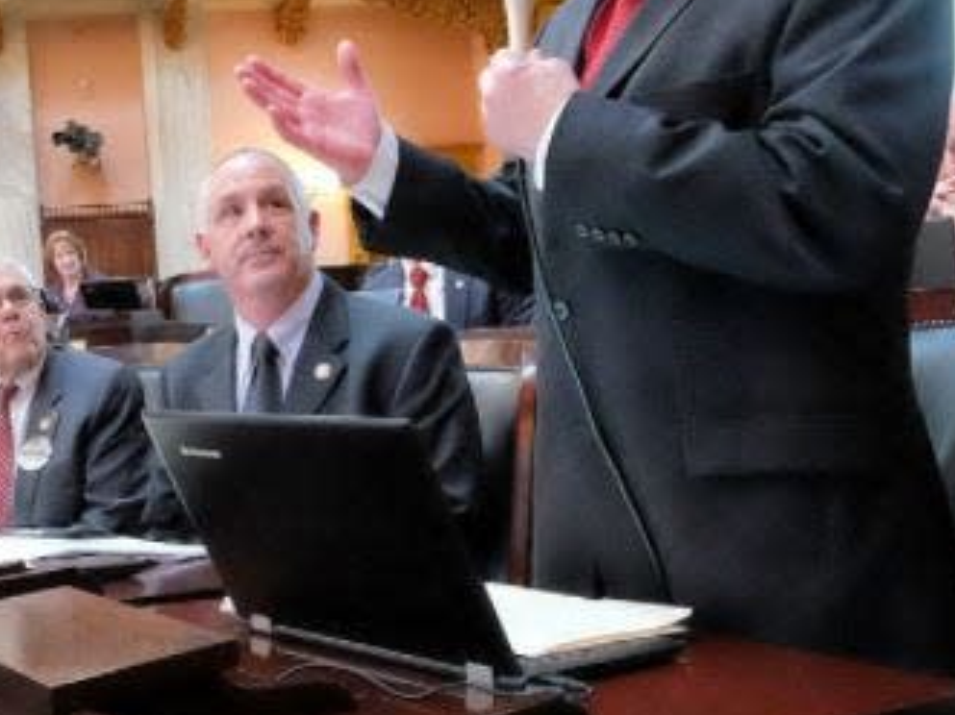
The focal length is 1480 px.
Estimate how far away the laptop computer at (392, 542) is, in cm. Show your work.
Endpoints: (177, 501), (689, 613)
Physical size ≈ 37.1 cm
Size in pixels = √((689 - 177)² + (613 - 501)²) = 524 px
Distance from the camera = focal length × physical size / size in pixels = 1480 × 37.1 / 524 = 104.8 cm
